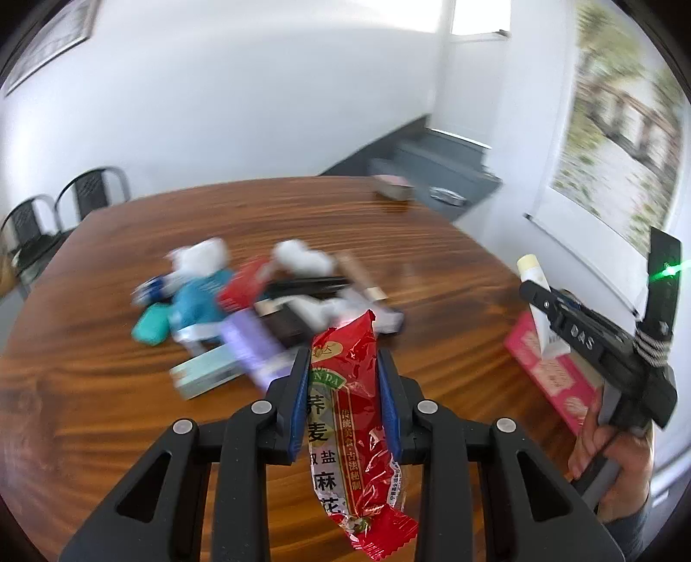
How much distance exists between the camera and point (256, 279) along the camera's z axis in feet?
0.914

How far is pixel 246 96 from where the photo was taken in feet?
4.362

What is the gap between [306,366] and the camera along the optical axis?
0.325 feet

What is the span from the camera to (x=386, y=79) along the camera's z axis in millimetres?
1509

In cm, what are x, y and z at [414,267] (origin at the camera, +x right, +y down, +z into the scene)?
(12.0, -3.5, 42.0)

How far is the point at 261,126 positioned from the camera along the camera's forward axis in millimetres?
1506

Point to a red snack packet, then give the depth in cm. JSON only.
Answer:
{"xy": [345, 415], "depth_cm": 9.5}

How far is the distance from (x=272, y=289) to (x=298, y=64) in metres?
1.805

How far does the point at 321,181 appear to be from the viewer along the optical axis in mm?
729

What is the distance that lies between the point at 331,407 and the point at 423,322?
25.0 cm

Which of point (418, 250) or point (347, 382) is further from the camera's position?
point (418, 250)

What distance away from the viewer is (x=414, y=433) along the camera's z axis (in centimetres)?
6.8

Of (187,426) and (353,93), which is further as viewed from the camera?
(353,93)

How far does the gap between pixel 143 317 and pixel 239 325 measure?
0.143m

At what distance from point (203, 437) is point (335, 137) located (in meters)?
2.033

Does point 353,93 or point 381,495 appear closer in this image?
point 381,495

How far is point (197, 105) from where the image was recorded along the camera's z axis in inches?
48.79

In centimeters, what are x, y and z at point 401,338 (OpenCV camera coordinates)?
(7.0, 5.6, 29.7)
